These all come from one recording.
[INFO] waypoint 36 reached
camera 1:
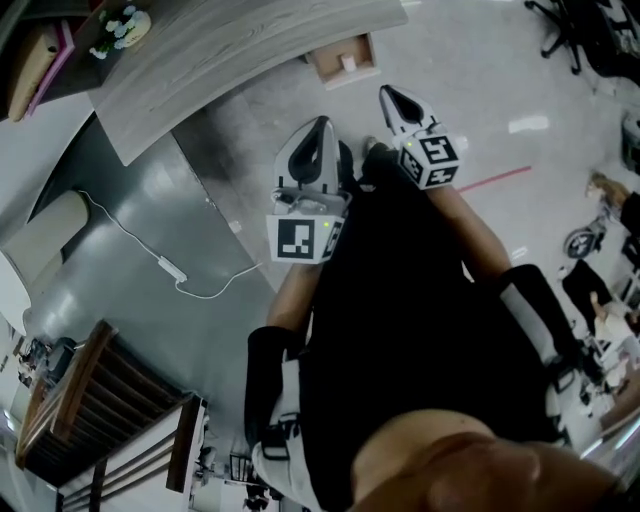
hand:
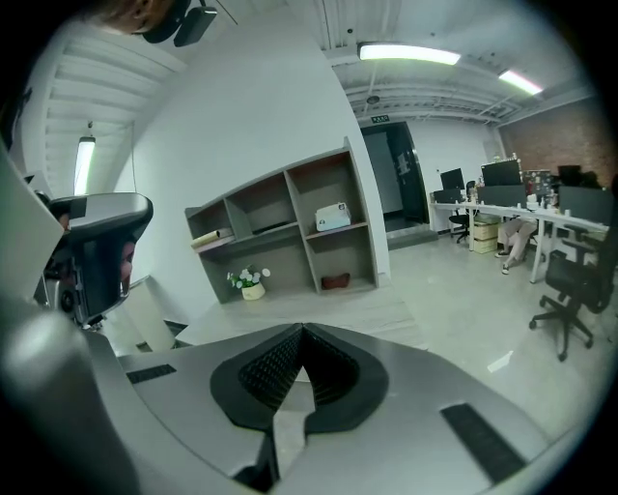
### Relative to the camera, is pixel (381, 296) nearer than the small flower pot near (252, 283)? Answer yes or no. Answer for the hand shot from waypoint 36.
Yes

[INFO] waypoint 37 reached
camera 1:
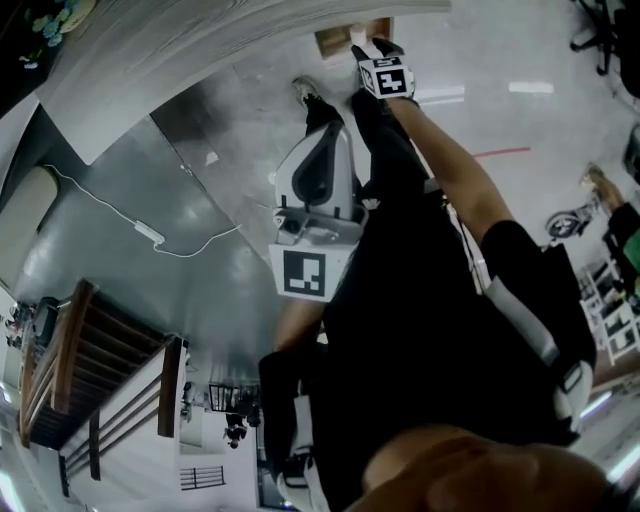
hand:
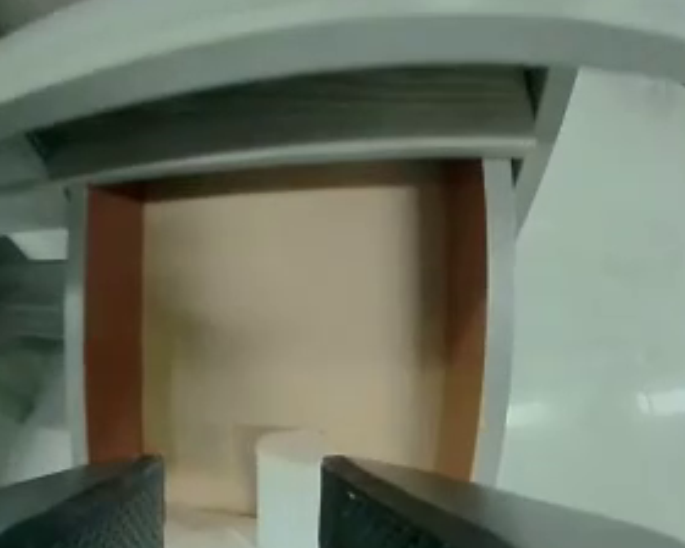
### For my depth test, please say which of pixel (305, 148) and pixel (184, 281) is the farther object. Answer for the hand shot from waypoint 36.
pixel (184, 281)

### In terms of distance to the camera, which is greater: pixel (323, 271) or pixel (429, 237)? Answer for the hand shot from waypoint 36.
pixel (429, 237)

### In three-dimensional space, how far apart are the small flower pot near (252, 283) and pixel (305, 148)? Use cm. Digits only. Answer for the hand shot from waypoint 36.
69.6

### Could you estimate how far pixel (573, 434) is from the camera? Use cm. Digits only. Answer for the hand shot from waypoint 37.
66.2

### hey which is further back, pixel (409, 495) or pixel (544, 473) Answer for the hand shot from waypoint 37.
pixel (544, 473)

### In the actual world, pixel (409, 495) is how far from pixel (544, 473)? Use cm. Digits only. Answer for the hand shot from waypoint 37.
76.3

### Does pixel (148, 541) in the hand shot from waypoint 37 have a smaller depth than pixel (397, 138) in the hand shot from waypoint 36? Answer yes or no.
Yes

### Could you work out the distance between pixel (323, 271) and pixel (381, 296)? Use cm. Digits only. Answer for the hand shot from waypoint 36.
29.7

